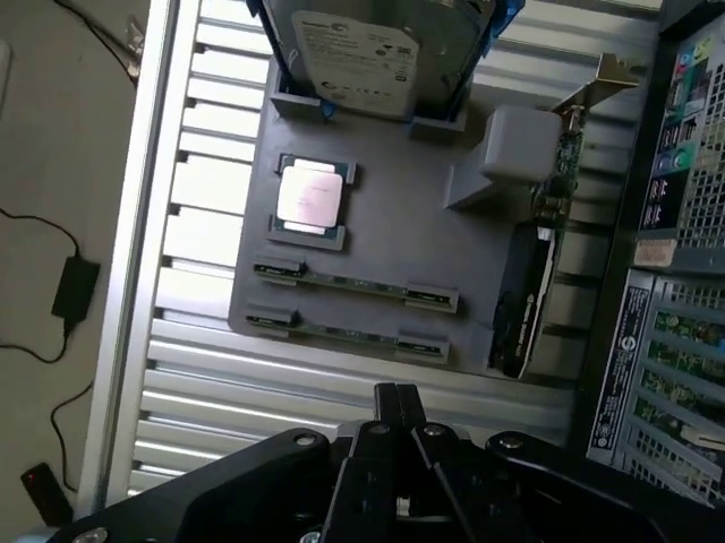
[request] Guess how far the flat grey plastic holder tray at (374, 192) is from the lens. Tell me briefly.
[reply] Looks like 32.4 centimetres.
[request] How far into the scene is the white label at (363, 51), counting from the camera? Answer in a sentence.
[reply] I'd estimate 22.4 centimetres.
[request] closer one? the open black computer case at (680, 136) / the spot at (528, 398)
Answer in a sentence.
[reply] The open black computer case at (680, 136) sits closer.
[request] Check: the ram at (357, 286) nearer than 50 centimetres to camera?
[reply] Yes.
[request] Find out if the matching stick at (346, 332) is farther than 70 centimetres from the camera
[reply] No.
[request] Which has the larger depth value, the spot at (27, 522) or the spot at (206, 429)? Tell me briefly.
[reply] the spot at (27, 522)
